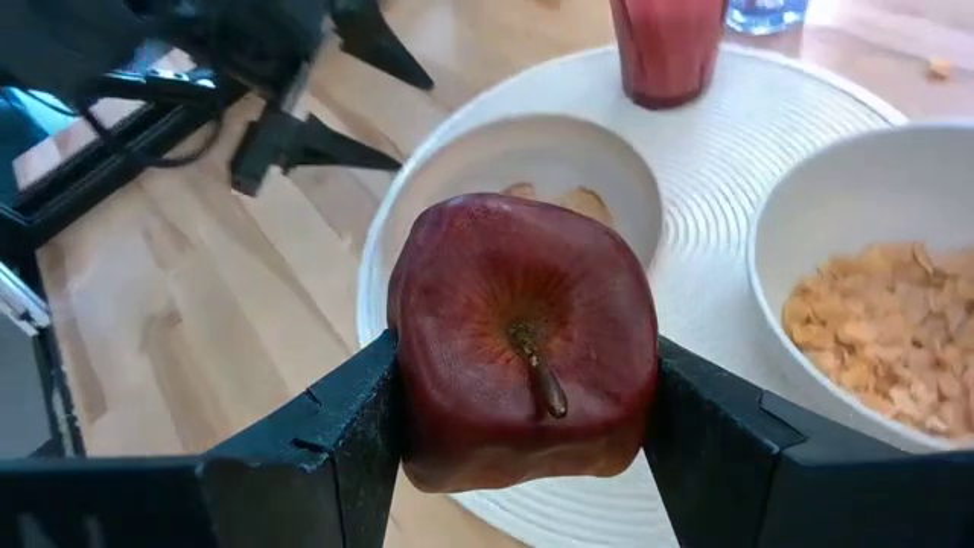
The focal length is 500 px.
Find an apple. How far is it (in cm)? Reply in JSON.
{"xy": [522, 312], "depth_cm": 9.3}
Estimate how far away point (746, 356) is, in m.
0.262
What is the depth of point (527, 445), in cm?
8.3
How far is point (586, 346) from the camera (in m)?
0.088
